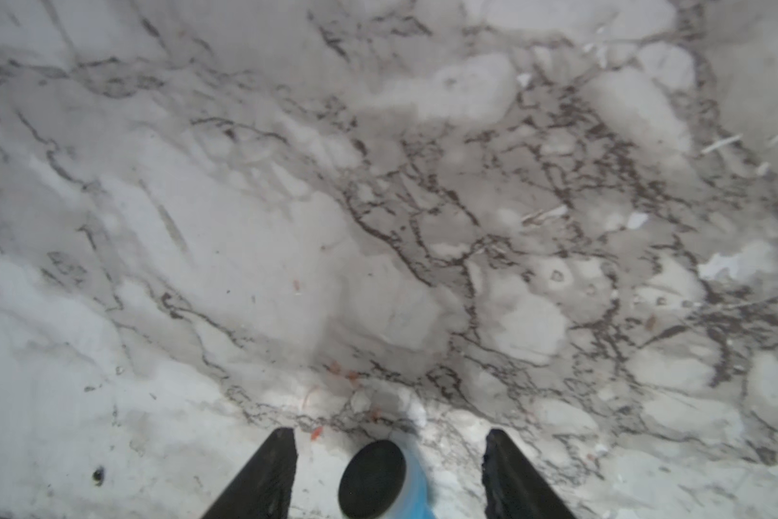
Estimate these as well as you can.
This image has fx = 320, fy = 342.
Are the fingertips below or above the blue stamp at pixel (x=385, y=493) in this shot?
above

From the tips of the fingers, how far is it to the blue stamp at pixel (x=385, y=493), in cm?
about 1.5 cm

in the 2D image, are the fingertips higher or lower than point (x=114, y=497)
higher

